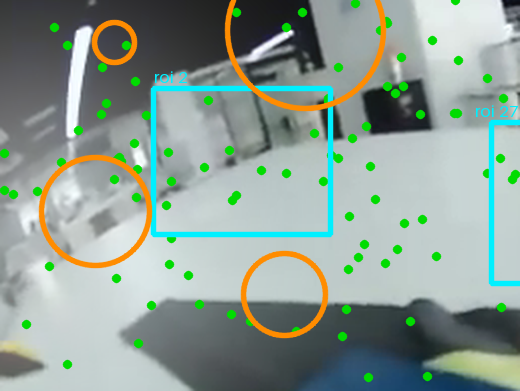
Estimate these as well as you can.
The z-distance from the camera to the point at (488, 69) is 2222 millimeters.
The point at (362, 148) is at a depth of 1064 millimeters.
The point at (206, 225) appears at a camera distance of 858 millimeters.
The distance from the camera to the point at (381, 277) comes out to 357 millimeters.
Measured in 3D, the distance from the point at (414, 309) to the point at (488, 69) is 2440 millimeters.
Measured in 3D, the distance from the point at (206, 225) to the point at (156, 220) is 433 millimeters.
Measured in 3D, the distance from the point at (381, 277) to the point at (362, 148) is 747 millimeters.
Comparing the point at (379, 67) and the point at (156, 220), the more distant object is the point at (379, 67).
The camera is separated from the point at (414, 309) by 276 millimeters.
